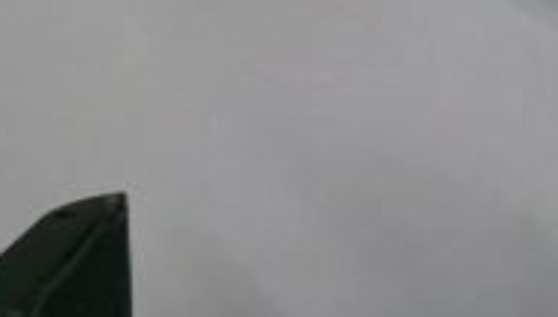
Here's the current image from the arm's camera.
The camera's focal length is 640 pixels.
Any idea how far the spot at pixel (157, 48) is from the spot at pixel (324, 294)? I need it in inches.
about 3.9 in
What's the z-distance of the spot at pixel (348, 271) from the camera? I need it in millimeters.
about 140 mm
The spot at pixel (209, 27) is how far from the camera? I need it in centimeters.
about 20.1 cm
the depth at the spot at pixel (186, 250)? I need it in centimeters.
about 14.8 cm
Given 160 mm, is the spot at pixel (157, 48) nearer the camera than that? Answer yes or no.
no
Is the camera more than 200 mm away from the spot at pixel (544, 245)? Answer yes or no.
no
